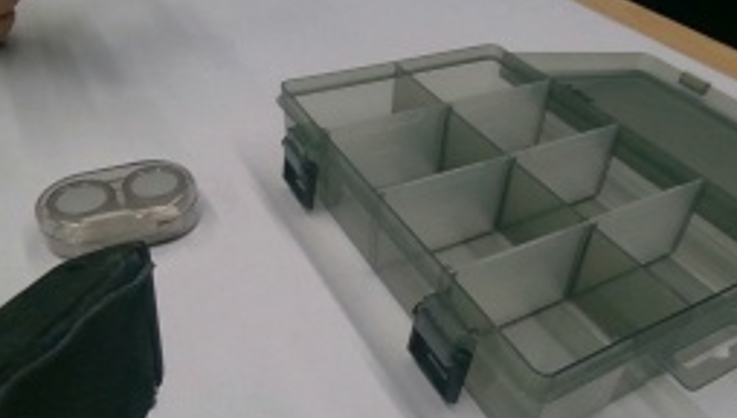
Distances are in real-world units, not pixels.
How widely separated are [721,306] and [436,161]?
0.15 metres

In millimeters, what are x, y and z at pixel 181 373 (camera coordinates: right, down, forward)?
(-65, 57, 221)

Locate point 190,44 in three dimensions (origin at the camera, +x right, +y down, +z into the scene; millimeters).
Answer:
(-119, -110, 432)

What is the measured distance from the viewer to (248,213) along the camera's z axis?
29.3 centimetres

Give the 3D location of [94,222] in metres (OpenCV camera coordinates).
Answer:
(-0.110, 0.005, 0.258)

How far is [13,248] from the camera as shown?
268mm

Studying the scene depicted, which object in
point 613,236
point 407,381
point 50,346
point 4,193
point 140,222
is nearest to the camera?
point 50,346

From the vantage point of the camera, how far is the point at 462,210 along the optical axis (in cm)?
26.6

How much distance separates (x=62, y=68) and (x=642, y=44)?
0.40 meters

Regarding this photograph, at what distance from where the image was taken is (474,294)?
218 mm

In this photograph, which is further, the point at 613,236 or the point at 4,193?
the point at 4,193

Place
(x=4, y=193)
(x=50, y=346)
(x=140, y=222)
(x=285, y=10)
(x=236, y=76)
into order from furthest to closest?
1. (x=285, y=10)
2. (x=236, y=76)
3. (x=4, y=193)
4. (x=140, y=222)
5. (x=50, y=346)

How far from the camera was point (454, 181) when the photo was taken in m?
0.25

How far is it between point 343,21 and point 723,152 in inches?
10.98

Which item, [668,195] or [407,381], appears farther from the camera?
[668,195]

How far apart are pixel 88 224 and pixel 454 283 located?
5.95 inches

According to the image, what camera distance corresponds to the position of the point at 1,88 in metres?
0.38

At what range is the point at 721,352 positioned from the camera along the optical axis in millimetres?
191

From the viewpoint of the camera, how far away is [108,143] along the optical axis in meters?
0.34

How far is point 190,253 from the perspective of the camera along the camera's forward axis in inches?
10.58

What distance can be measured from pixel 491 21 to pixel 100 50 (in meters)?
0.28

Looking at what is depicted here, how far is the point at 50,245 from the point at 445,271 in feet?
0.54
